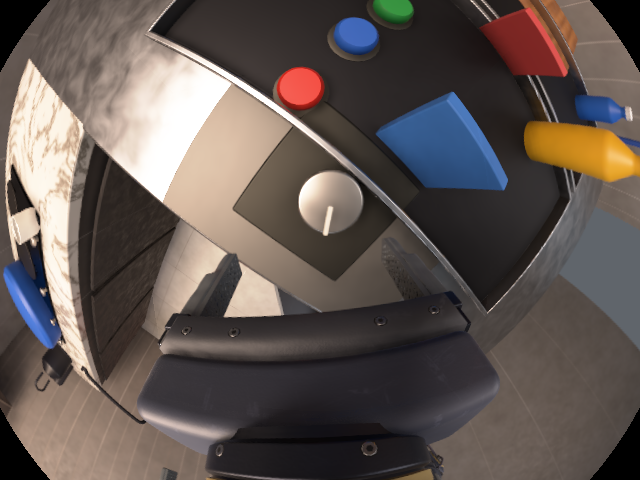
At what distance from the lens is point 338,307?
0.344 m

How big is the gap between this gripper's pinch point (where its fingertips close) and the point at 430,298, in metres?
0.103

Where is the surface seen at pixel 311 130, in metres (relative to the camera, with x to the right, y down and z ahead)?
(-0.009, -0.113, 0.206)

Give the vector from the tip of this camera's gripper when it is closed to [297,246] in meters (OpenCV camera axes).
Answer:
(-0.022, -0.004, 0.126)

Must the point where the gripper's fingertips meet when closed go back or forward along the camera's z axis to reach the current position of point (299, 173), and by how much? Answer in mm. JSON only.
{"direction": "forward", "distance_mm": 88}

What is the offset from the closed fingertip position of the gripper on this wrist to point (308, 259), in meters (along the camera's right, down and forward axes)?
(-0.008, 0.014, 0.135)

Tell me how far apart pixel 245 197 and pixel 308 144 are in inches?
3.99

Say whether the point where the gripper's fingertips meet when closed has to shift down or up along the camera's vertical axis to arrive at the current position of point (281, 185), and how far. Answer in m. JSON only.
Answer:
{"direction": "up", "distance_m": 0.079}

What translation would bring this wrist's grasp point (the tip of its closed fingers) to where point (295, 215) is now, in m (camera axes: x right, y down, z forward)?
(-0.023, -0.044, 0.109)

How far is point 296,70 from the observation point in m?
0.182

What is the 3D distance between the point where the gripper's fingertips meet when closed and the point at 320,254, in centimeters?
13.3

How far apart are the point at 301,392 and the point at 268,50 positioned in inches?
12.06

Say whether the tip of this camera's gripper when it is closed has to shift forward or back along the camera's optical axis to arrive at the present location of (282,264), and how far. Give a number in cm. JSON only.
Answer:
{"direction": "forward", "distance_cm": 14.3}

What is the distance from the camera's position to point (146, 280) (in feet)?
3.429

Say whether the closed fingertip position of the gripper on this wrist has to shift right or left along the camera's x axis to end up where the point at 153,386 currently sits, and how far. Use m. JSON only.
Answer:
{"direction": "left", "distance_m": 0.043}

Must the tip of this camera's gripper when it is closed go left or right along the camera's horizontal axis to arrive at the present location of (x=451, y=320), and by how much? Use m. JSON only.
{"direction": "right", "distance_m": 0.053}

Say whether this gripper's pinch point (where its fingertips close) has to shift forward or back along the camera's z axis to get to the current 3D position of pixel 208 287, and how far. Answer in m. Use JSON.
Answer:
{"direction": "back", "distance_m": 0.048}

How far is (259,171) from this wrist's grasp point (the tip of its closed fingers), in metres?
0.143

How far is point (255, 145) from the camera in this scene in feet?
0.785

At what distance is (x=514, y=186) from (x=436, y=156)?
23.9 centimetres
